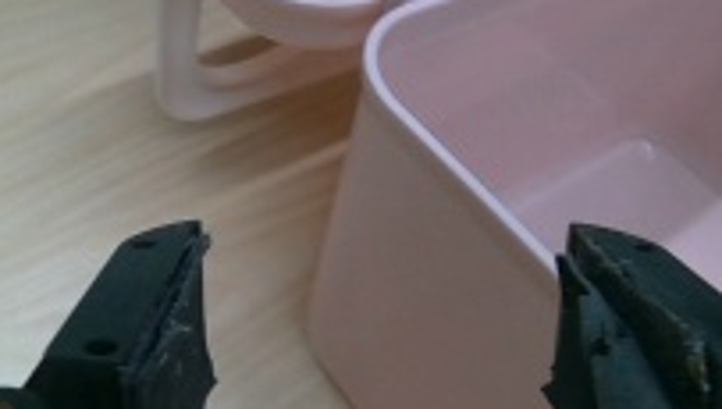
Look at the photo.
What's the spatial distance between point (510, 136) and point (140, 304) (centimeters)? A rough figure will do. 22 cm
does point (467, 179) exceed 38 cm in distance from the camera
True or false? False
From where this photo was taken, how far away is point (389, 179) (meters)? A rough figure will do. 0.18 m
